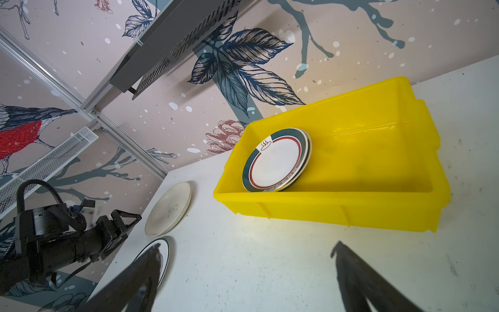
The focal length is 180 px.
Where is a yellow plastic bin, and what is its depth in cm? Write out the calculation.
Position in the image: (373, 181)
Endpoints: (240, 140), (436, 156)
Apparent size = sqrt((436 - 240)**2 + (156 - 140)**2) = 197 px
Physical size ~ 37.6 cm
Distance from the camera = focal length * physical size / apparent size = 180 * 37.6 / 197 = 34.4 cm
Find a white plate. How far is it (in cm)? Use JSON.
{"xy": [158, 241], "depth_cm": 53.0}
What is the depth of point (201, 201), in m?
0.575
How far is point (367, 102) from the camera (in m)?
0.358
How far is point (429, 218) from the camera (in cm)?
21.1
